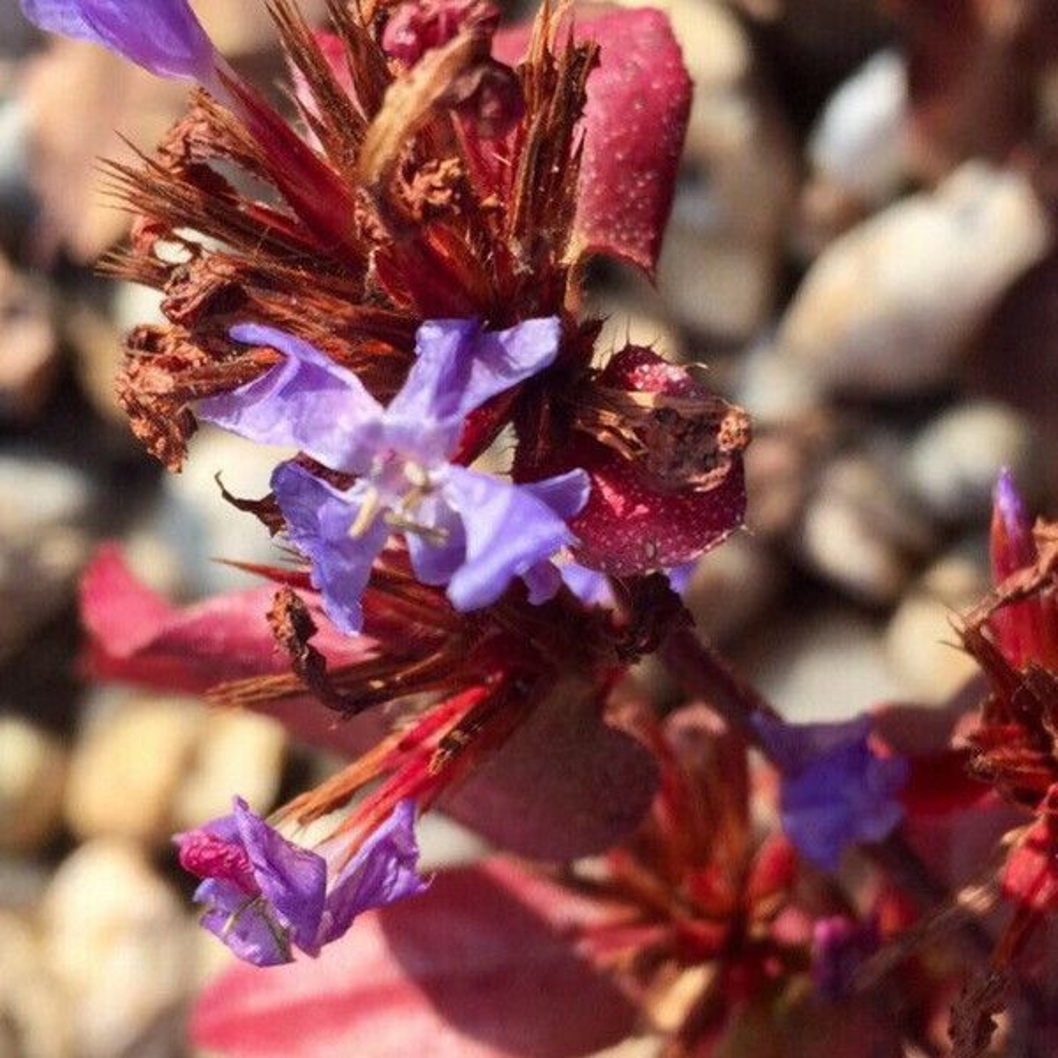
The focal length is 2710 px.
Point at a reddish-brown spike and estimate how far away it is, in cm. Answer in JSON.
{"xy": [304, 178], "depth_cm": 14.0}
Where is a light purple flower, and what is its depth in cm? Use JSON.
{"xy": [406, 464], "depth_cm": 12.6}
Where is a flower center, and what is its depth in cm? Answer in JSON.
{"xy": [397, 499], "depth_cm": 12.6}
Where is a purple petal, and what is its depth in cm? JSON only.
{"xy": [302, 404], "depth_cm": 12.8}
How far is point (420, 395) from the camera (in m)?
0.127
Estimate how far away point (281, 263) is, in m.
0.140
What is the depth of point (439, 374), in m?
0.128
